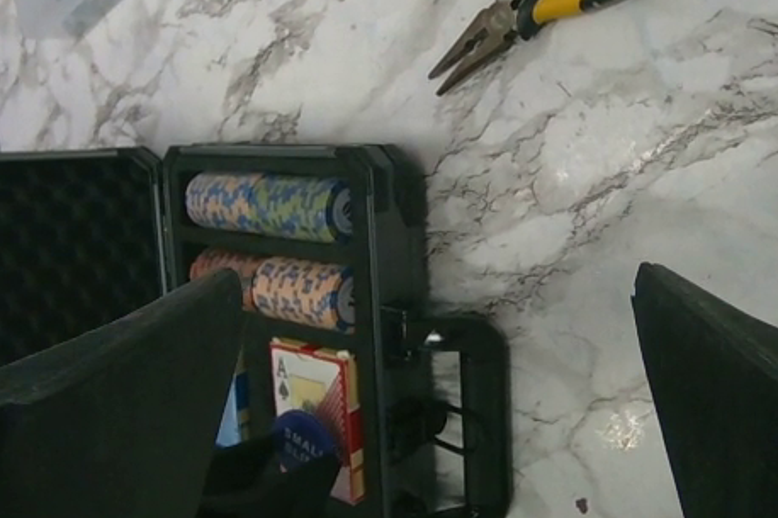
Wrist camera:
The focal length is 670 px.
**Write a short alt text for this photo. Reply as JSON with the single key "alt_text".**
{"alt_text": "Gripper view of an open black case holding poker chips and playing cards on a marble-patterned surface, with pliers nearby"}

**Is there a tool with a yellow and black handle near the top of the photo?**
Yes, a pair of pliers with a yellow and black handle is near the top.

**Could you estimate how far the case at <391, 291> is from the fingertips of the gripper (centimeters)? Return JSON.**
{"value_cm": 24}

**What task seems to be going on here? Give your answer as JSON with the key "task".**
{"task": "A gripper is reaching toward an open poker set, perhaps to handle the case or something in it"}

